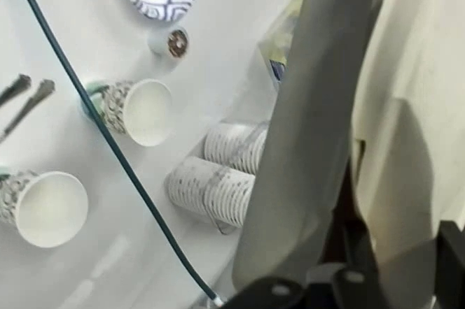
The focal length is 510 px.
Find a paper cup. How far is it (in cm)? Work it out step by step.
Location: (36, 201)
Opposite edges: (33, 172), (33, 244)
Size in the image = 244 − 172 = 72 px
True size ≈ 8.1 cm
Distance from the camera = focal length × true size / size in the image = 510 × 8.1 / 72 = 57.4 cm
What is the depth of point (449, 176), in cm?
15.8
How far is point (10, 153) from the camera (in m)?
0.640
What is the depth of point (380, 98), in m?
0.144
